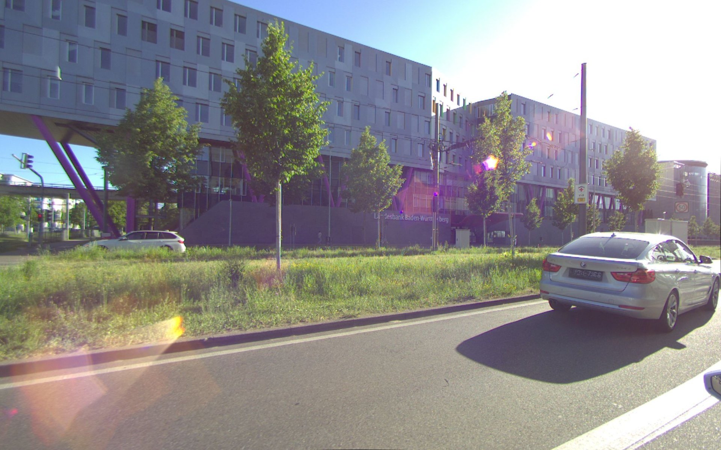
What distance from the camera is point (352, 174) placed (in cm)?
3987

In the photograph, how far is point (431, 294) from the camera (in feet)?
24.6

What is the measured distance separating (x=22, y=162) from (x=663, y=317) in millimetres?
29736

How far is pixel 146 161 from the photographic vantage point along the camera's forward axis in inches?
1091

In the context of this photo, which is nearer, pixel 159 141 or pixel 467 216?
pixel 159 141

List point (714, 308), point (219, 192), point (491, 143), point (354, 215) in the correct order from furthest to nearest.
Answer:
point (354, 215)
point (219, 192)
point (491, 143)
point (714, 308)

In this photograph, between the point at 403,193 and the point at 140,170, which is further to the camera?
the point at 403,193

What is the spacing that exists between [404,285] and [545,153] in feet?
264

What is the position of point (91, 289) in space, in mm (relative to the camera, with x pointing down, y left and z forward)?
(1089, 5001, 6814)

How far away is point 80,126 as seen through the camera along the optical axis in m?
39.7

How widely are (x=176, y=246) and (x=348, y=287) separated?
15315mm

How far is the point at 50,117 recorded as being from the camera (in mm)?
36587

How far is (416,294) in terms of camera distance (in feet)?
24.0

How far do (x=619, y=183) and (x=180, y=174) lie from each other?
3111 cm

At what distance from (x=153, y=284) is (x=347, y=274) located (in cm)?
419

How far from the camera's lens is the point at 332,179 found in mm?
52955

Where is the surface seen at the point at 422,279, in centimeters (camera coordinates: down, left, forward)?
(104, -125, 780)

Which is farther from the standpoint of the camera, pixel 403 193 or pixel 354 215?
pixel 403 193

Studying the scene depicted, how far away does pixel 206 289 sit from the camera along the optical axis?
23.3 feet

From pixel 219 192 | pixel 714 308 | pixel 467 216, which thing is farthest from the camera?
pixel 467 216

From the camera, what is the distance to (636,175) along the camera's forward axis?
1935cm

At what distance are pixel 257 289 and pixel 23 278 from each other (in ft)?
16.9

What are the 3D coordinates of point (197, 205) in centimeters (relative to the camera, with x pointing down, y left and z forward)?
(-261, 2002, 4471)
